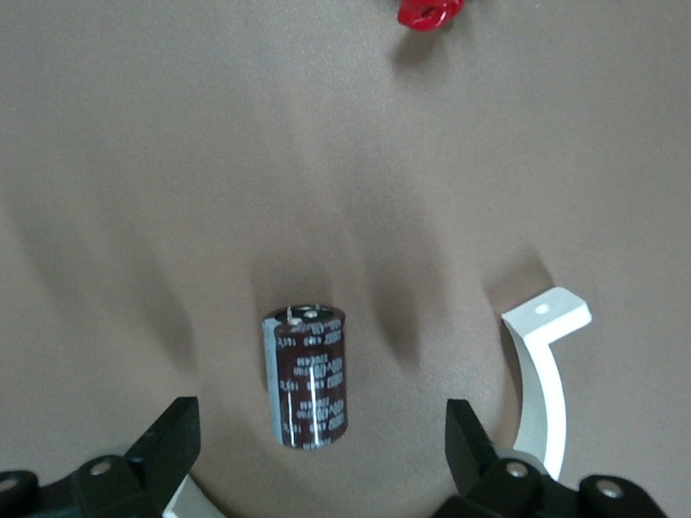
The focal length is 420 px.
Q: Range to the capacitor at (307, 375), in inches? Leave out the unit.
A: 5.7
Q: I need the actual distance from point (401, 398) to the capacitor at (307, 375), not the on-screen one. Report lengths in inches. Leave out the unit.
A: 2.1
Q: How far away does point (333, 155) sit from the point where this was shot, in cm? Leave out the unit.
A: 15.9
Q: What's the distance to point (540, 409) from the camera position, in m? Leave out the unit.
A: 0.158
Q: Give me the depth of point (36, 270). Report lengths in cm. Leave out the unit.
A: 16.6
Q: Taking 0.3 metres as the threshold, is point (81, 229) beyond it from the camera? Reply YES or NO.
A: NO.
